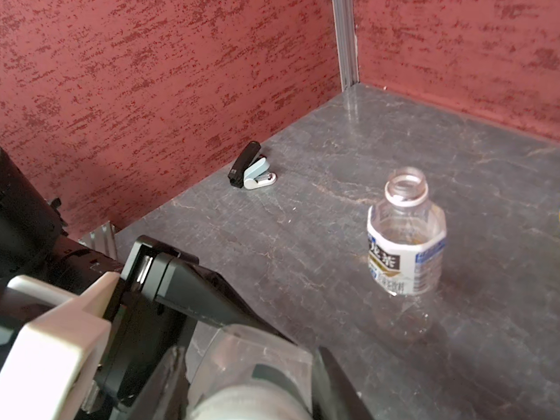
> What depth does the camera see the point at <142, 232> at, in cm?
62.2 centimetres
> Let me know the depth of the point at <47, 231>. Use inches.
7.0 inches
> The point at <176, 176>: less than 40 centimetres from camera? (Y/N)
N
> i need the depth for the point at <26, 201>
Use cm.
16.0 centimetres
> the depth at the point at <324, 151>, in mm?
648 millimetres
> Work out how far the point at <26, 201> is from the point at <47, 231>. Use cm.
2.4 centimetres
